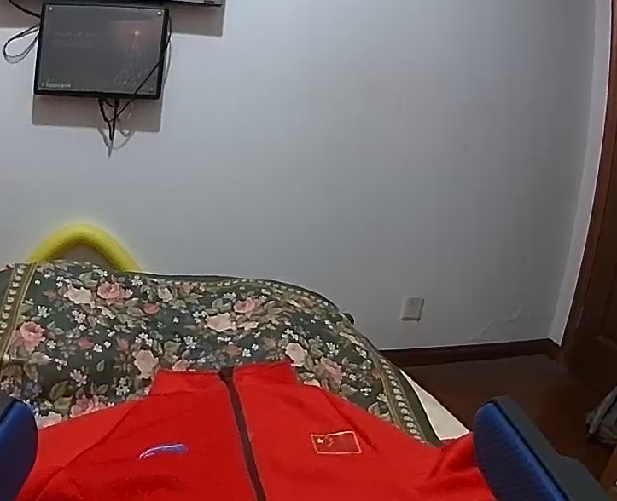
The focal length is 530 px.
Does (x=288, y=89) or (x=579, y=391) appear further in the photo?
(x=579, y=391)

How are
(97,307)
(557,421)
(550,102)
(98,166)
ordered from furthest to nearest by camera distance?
(550,102) → (557,421) → (98,166) → (97,307)

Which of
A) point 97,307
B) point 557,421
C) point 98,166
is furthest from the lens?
point 557,421

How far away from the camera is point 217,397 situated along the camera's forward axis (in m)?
0.68

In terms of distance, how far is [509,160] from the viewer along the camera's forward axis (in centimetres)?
205.6

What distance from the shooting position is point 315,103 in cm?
172.4

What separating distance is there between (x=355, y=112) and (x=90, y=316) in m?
1.25

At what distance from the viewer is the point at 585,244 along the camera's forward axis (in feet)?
7.21

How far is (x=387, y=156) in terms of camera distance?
73.34 inches

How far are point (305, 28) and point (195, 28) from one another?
0.37 metres

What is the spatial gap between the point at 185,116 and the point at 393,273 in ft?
3.18

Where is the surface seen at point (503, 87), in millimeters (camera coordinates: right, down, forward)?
(797, -654, 1955)

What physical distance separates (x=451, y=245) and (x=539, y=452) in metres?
2.04

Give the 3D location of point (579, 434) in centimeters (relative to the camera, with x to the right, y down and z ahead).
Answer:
(102.8, 67.7, 169.8)

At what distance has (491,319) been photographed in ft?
7.37

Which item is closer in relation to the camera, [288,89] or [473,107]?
[288,89]

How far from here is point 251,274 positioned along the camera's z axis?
5.952ft

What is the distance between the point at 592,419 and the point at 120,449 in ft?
5.60

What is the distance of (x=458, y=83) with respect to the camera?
188.5cm

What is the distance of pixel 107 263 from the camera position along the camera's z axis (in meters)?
1.61

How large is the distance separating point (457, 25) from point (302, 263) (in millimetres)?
1085

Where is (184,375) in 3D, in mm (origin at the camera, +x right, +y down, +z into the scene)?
(-185, 190, 765)
